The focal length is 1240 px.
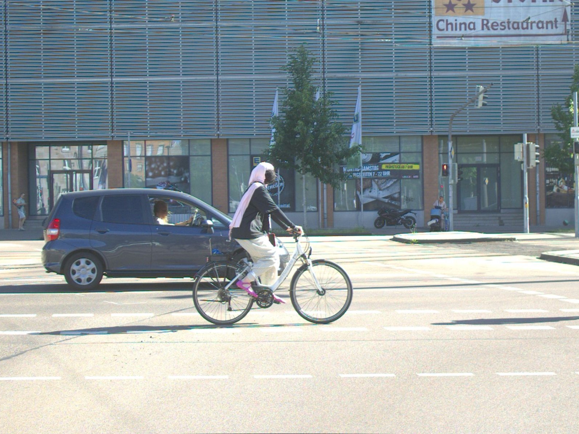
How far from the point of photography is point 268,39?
62481 mm

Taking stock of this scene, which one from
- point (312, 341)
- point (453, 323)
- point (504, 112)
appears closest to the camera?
point (312, 341)

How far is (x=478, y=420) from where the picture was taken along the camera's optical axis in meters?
8.60

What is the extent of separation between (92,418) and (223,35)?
181ft

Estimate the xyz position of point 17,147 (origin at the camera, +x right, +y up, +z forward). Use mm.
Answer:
(-13952, 3540, 63372)

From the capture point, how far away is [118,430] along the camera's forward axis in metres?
8.01

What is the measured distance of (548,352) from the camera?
11904 millimetres

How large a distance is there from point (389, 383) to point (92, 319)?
550cm

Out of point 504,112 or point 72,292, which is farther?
point 504,112

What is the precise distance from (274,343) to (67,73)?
5228 centimetres

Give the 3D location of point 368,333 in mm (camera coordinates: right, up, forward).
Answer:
(847, -1236, 13221)

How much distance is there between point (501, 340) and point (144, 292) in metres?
6.78

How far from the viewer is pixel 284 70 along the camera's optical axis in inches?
2458

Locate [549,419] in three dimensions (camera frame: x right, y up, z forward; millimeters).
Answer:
(1825, -1410, 8714)

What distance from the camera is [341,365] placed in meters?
11.0

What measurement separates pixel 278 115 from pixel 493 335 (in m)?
49.9

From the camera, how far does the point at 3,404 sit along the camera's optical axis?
29.2 ft

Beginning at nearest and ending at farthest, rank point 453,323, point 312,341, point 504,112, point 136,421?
point 136,421 < point 312,341 < point 453,323 < point 504,112

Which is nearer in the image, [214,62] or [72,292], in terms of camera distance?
[72,292]

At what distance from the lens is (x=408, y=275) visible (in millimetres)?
21467

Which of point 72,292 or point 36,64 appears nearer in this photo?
point 72,292

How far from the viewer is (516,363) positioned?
11196 mm

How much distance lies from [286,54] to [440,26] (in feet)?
25.7
